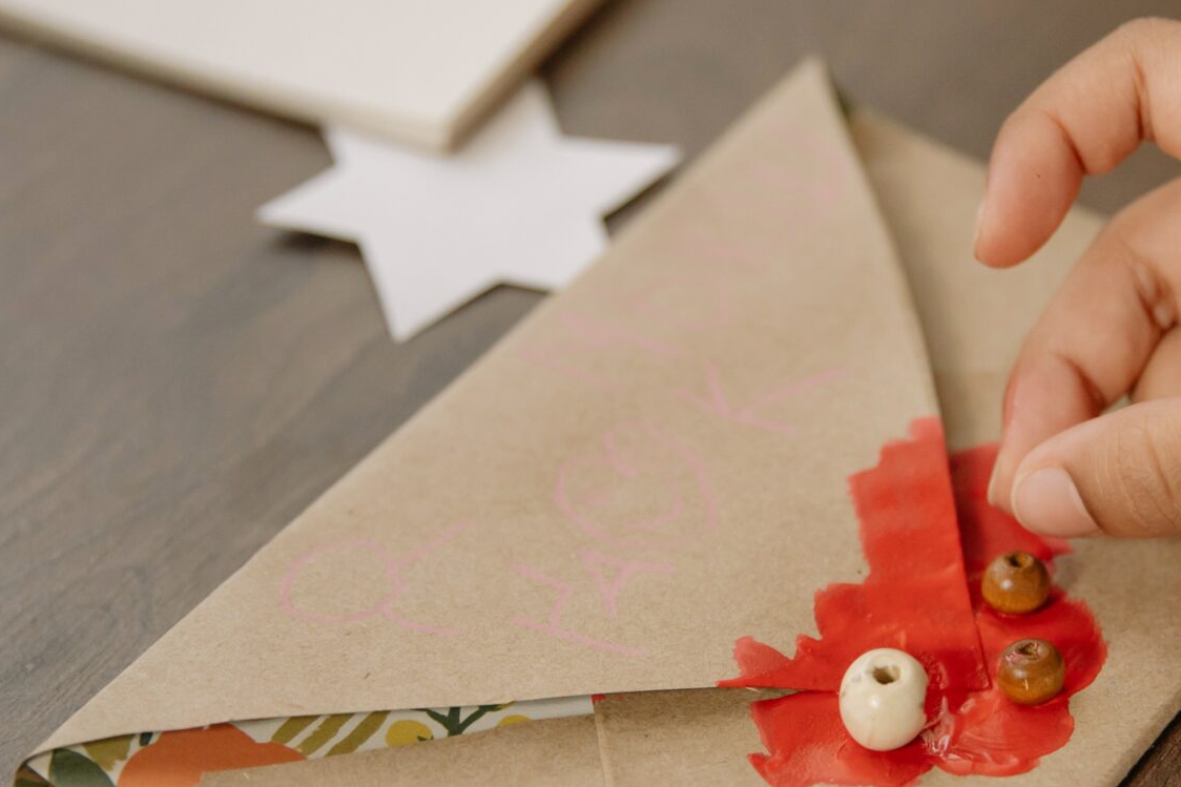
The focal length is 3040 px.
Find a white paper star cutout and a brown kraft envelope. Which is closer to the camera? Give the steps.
White paper star cutout: at (471, 209), depth ≈ 43.5 cm
Brown kraft envelope: at (619, 659), depth ≈ 37.1 cm
Compare the depths: 37.1 < 43.5
Closer: brown kraft envelope
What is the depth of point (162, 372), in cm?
41.7
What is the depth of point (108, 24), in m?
0.456
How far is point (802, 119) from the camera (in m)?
0.429
